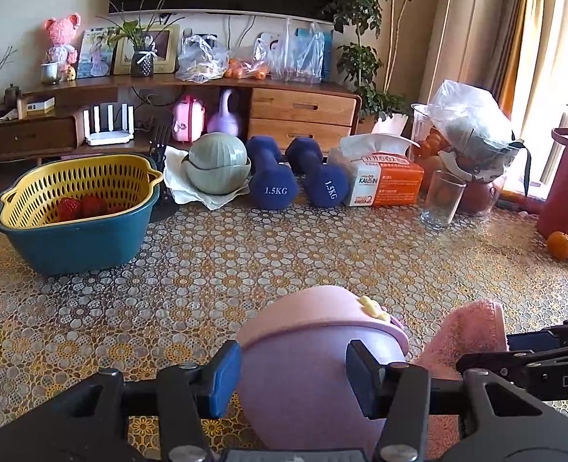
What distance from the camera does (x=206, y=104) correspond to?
1.686 meters

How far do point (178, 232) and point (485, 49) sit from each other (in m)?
1.800

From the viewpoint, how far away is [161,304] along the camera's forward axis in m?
0.322

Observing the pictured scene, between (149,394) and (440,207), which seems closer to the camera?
(149,394)

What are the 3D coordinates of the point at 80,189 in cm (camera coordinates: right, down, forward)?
(-26.2, -5.8, 41.3)

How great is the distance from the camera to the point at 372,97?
174.0 cm

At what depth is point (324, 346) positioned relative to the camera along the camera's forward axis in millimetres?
142

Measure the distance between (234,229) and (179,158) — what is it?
152mm

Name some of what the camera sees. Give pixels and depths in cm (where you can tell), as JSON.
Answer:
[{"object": "glass", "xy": [442, 198]}, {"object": "yellow strainer", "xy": [80, 210]}, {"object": "tissue box", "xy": [387, 179], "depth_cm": 53.2}]

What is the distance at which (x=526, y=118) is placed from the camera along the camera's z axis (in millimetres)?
1470

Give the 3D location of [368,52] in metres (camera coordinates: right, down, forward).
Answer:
(0.437, -0.951, 1.710)

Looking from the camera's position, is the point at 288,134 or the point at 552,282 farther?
the point at 288,134

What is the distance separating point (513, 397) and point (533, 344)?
0.591 feet

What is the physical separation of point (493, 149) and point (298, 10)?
1.490 m

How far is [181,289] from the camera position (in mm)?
343

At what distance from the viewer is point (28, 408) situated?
0.199m

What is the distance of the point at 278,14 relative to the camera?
1618 mm

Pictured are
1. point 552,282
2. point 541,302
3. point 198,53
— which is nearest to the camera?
point 541,302
